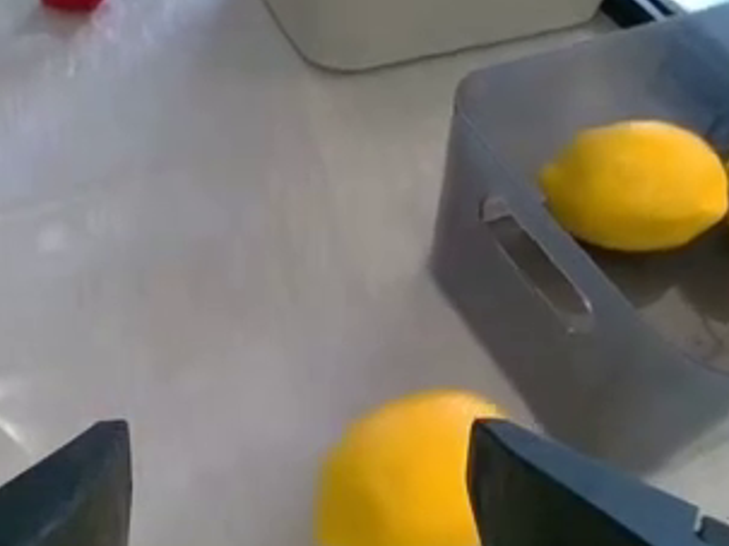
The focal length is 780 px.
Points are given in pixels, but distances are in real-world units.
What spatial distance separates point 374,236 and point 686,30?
0.14m

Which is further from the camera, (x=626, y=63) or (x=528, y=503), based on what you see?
(x=626, y=63)

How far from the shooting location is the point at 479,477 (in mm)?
103

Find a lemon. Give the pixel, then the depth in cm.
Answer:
[407, 484], 21.8 cm

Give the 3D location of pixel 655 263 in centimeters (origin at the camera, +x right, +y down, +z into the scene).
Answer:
(11.9, -0.3, 34.9)

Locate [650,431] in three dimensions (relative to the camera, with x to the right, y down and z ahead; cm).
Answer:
(8.6, 4.9, 25.3)

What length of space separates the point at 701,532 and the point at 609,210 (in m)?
0.25

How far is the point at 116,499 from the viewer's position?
0.289ft

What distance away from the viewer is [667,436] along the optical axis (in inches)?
9.97

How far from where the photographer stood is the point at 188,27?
1.369 ft

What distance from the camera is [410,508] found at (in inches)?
8.49

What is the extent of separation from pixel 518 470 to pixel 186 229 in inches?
10.04

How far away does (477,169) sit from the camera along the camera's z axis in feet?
0.90

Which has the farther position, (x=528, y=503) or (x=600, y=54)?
(x=600, y=54)

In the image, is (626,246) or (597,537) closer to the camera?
(597,537)

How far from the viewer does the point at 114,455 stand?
0.09 meters

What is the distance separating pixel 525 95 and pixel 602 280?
9.7cm

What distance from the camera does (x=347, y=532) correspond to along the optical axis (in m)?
0.22
